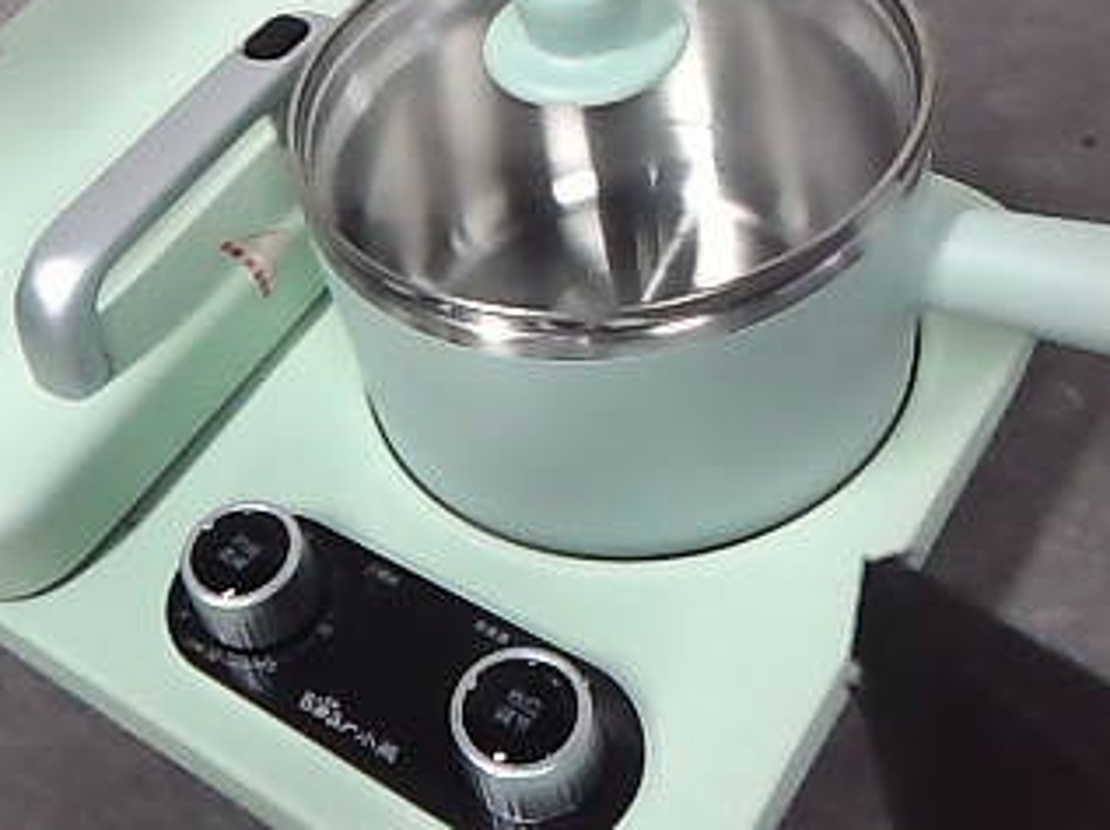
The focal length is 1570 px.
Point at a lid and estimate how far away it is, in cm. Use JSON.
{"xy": [621, 120], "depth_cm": 39.8}
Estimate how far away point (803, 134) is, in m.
0.39
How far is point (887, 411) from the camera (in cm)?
39.9
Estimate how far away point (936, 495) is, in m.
0.40
